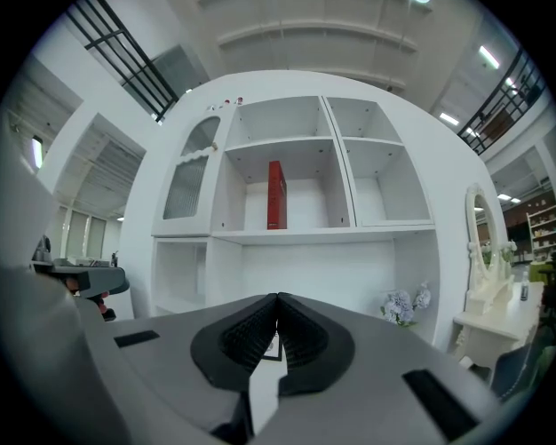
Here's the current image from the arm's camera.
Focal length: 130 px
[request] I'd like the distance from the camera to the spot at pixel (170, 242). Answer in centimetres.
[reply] I'd say 39.2 centimeters.
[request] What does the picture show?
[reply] A fisheye view past a gripper's dark fingertips toward a white shelving unit holding a red book, with pale blue flowers at the lower right and a white vanity with a mirror beside it.
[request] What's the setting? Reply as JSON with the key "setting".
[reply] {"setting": "large indoor room with a white shelving unit"}
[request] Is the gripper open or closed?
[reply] Closed, or nearly so
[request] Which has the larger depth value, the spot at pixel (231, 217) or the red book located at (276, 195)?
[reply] It's the spot at pixel (231, 217).
